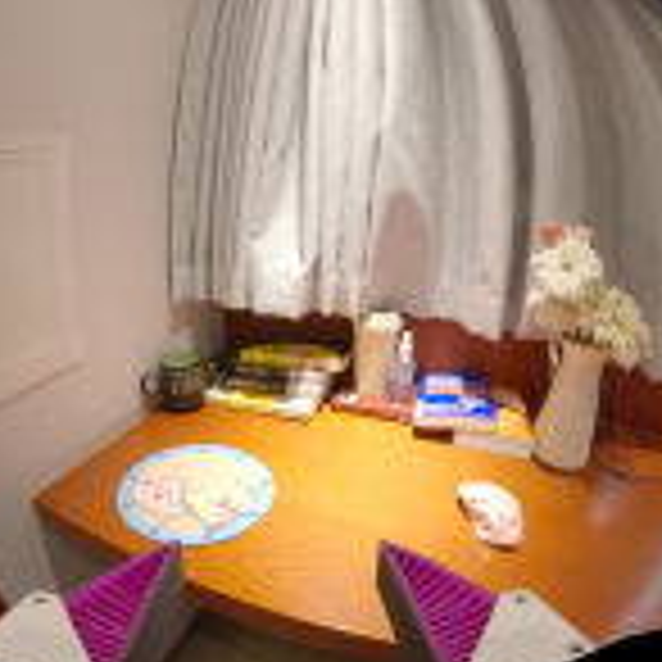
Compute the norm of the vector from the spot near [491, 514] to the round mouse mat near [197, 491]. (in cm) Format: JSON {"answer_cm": 38.8}
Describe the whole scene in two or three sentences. A wooden desk stands in front of a pale curtain, with a dark mug, stacks of books, a tall pale container, a small clear bottle and a vase of flowers along its back. Nearer the front are a round mat with cartoon characters and a small crumpled-looking whitish-pink item. Two gripper jaws reach in from the bottom of the view.
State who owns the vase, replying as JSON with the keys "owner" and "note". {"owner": null, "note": "The photo doesn't show who owns the vase."}
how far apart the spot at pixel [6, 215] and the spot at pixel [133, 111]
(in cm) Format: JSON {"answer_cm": 30.9}
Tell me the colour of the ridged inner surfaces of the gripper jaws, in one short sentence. They are purple.
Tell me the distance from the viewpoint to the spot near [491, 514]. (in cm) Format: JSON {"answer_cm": 42.1}
